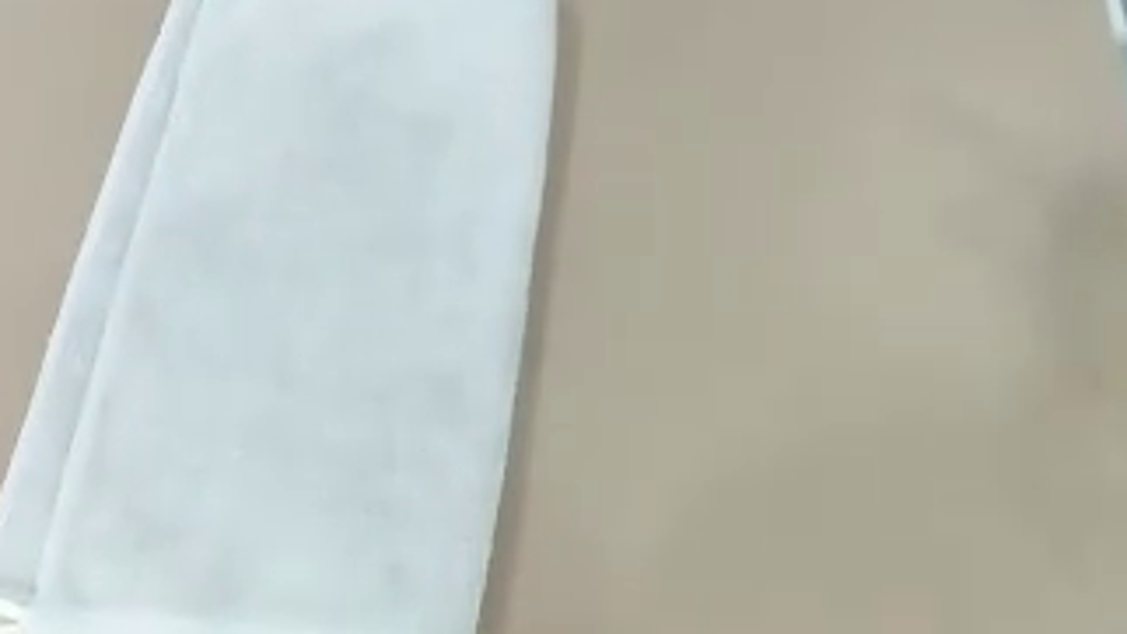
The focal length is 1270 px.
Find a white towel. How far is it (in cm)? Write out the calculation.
Pixel: (295, 348)
Edges: (73, 273), (527, 335)
Apparent size = √((527 - 73)² + (335 - 273)²) = 458 px
Physical size ≈ 19.0 cm
Depth = focal length × physical size / apparent size = 1270 × 19.0 / 458 = 52.7 cm
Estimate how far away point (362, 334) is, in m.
0.493
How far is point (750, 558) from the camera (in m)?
0.461
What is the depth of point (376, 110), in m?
0.544
